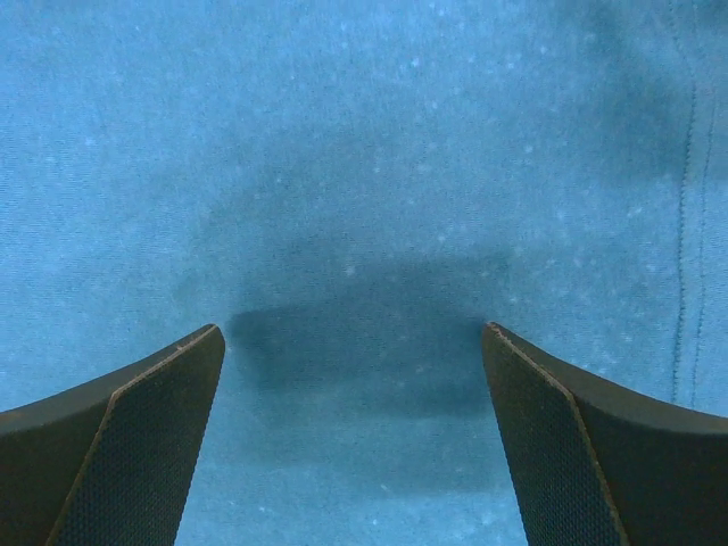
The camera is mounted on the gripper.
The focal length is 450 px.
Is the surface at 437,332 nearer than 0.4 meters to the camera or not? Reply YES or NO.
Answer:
YES
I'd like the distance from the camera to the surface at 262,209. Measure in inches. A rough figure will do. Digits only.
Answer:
6
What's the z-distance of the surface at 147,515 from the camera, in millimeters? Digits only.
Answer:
99
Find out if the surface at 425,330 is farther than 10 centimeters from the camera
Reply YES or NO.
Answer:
YES
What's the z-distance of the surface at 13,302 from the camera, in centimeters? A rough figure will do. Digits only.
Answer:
17
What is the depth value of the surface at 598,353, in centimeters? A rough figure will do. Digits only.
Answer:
15
